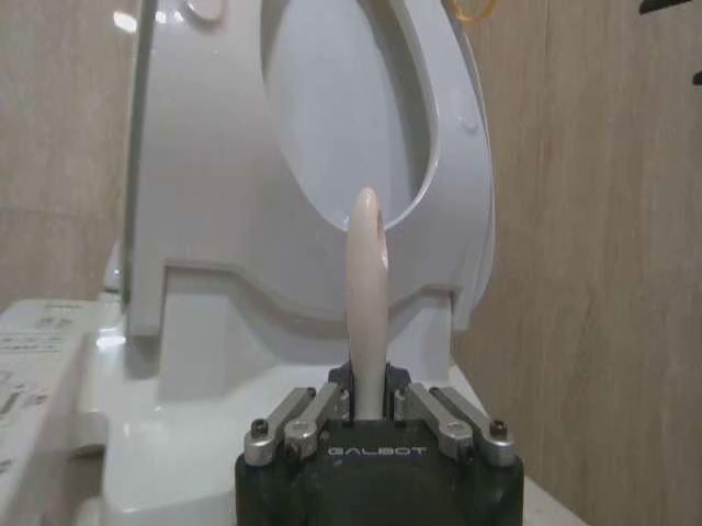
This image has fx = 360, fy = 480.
Camera-to-spot at (x=490, y=39) range? (in inches) 33.7
Work out how much farther the spot at (x=683, y=340) lies from the camera than the spot at (x=139, y=159) does. (in inches) 10.5
How much distance separates the camera from the spot at (x=612, y=149)? (in inches) 24.0
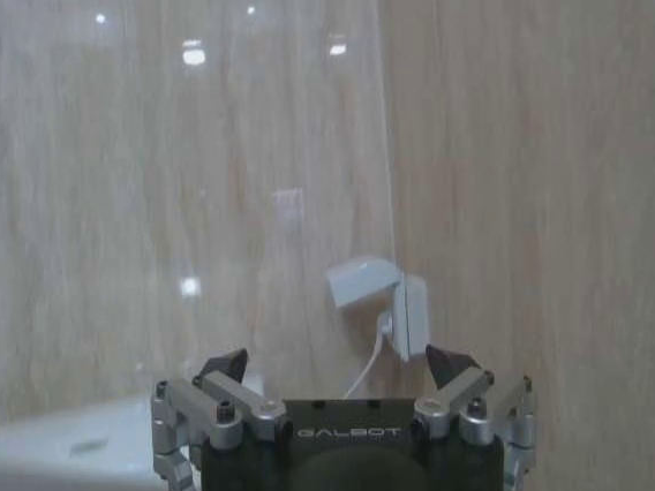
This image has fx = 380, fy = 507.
Camera-to-spot at (x=356, y=377) range? (in inches) 27.5
Work out how much farther the spot at (x=162, y=242) lies from the camera than the spot at (x=456, y=47) does. (in inches) 7.0
How much distance separates the camera from the spot at (x=562, y=286)? (in inches) 13.5
